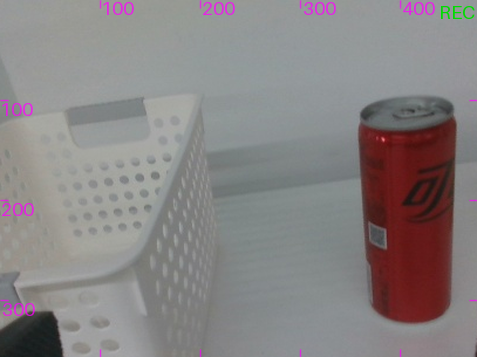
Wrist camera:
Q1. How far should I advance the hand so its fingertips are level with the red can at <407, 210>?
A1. 0.198 m

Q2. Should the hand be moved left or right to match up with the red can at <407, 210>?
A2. right

